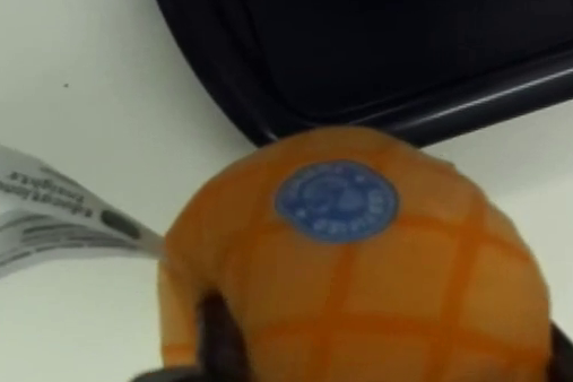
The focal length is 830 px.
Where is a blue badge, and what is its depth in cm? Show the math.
Position in the image: (336, 201)
Endpoints: (275, 202), (398, 202)
Apparent size = 398 - 275 = 123 px
Actual size: about 2.2 cm
Depth = focal length * actual size / apparent size = 830 * 2.2 / 123 = 14.8 cm
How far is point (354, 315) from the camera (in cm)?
13.9
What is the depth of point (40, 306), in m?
0.290
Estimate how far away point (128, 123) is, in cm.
28.0
